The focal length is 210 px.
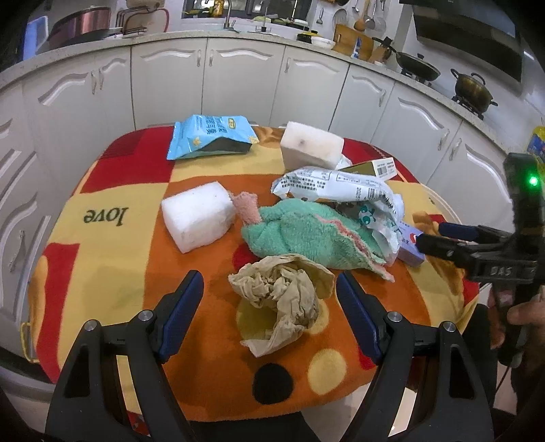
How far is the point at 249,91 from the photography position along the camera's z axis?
43.38 inches

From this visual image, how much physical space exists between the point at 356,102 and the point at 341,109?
0.573 ft

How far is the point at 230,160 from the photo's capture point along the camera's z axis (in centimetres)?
26.1

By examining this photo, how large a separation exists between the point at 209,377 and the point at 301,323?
2.70 inches

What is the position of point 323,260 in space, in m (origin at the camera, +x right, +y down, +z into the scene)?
(0.038, 0.027, 0.144)

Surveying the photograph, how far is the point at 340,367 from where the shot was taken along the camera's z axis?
0.381 ft

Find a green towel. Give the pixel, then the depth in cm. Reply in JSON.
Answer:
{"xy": [307, 235], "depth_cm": 13.8}

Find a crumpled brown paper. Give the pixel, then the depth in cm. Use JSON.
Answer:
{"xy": [283, 296], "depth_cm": 10.5}

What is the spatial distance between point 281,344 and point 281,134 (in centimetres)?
32.6

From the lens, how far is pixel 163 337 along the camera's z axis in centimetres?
6.3

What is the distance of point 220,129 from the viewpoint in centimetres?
24.0

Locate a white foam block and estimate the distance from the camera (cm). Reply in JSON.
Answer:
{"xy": [198, 221], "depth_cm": 15.1}

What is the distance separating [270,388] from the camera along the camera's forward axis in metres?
0.102

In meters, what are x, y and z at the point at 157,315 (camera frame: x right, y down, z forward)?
(-0.046, 0.039, 0.072)

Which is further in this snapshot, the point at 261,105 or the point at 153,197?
the point at 261,105

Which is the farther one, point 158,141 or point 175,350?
point 158,141

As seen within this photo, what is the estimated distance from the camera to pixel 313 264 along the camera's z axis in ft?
0.388

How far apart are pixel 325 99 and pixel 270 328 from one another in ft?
4.873

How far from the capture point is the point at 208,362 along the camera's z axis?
10.7 cm

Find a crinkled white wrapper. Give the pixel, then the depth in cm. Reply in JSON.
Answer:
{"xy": [334, 187], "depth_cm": 15.9}

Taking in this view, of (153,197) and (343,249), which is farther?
(153,197)

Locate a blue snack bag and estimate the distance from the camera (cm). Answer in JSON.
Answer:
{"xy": [211, 134], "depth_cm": 23.2}
